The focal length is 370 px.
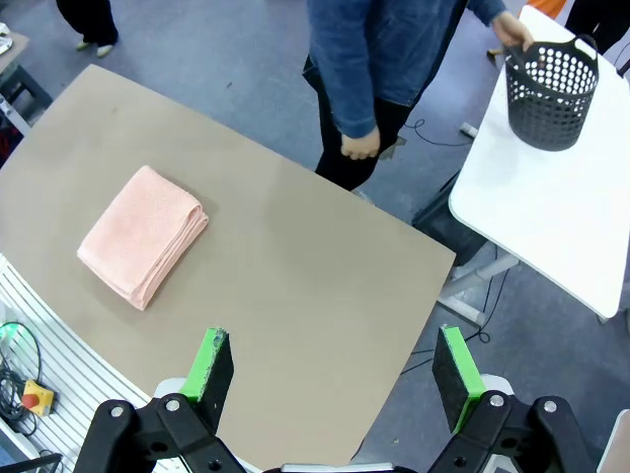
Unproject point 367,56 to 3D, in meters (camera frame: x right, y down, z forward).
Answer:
(0.104, -0.363, 0.670)

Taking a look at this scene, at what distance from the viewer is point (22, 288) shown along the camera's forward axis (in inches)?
32.37

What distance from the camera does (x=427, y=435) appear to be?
1431 millimetres

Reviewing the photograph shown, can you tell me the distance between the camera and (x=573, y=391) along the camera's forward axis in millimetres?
1481

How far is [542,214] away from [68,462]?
1.418 meters

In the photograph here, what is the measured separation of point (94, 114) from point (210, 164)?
410 mm

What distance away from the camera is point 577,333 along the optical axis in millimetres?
1586

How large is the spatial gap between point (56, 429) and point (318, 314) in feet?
2.584

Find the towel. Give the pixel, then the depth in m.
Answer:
(143, 236), 0.687 m

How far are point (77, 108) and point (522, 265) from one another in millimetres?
2031

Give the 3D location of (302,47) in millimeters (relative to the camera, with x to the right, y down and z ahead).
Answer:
(-83, -1199, 2106)

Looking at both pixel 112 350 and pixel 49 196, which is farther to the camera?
pixel 49 196

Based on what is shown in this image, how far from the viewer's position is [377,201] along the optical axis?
1.783m

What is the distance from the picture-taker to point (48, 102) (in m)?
1.861

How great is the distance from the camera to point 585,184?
87.7 centimetres

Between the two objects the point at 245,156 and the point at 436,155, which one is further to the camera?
the point at 436,155

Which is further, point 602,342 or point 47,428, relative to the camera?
point 602,342

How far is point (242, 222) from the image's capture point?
77.0 cm
